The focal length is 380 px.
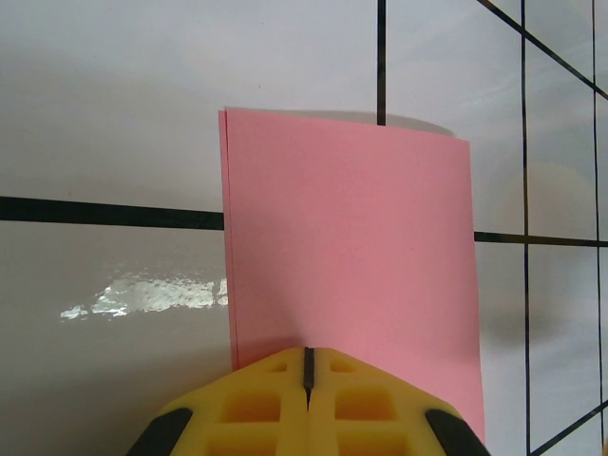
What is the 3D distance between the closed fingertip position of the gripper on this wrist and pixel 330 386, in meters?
0.023

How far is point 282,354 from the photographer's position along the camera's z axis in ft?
0.280

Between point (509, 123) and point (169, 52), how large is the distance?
0.151m

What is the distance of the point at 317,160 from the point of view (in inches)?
4.05

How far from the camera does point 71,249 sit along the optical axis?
0.224 ft

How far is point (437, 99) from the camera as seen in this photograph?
13.6 centimetres

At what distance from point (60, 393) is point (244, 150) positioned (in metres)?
0.061

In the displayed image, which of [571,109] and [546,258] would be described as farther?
[571,109]

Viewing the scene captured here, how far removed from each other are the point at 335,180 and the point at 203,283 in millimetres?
47

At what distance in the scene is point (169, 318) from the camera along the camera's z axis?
0.078 metres

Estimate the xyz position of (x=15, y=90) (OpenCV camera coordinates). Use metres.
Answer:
(-0.049, -0.024, 0.064)

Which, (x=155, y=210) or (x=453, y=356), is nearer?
(x=155, y=210)

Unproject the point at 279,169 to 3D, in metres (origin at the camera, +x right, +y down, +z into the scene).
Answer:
(-0.006, -0.015, 0.095)

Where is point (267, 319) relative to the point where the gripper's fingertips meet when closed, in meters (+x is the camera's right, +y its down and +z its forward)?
(-0.010, -0.012, -0.002)

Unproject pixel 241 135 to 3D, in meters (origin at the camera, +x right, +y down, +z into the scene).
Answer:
(-0.014, -0.023, 0.089)

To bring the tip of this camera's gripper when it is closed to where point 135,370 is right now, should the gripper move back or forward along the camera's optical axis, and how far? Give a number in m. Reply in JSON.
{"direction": "back", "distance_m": 0.020}

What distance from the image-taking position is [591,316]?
0.223 metres

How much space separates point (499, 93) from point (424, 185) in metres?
0.072

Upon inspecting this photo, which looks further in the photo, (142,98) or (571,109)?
(571,109)

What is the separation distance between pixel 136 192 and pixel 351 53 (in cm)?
7.5

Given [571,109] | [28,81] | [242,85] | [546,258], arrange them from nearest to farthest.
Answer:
[28,81], [242,85], [546,258], [571,109]

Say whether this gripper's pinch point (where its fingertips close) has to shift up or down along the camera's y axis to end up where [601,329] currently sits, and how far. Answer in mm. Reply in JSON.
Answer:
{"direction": "down", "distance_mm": 28}

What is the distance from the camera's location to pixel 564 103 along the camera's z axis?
20.8 centimetres

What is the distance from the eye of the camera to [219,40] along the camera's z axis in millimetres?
87

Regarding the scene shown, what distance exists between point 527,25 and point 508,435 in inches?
7.56

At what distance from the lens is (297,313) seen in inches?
3.83

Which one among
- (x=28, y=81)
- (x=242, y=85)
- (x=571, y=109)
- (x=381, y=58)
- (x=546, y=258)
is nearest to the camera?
(x=28, y=81)
